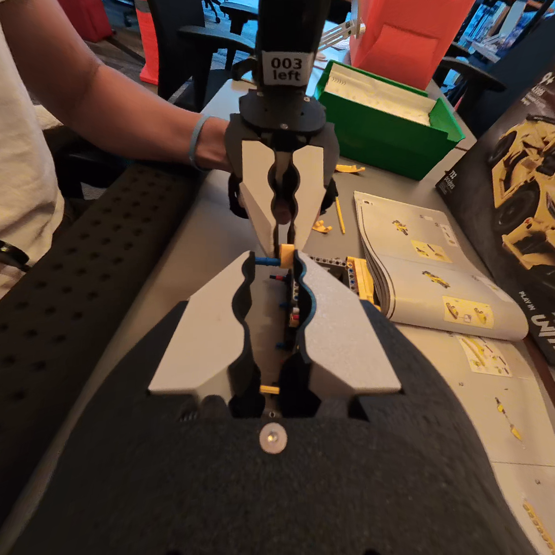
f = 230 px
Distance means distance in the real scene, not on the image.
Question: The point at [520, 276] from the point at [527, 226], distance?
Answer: Around 7.4 centimetres

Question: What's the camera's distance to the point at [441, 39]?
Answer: Around 73.3 centimetres

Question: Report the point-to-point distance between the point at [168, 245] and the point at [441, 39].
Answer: Around 106.1 centimetres

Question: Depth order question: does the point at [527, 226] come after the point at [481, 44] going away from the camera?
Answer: Nope

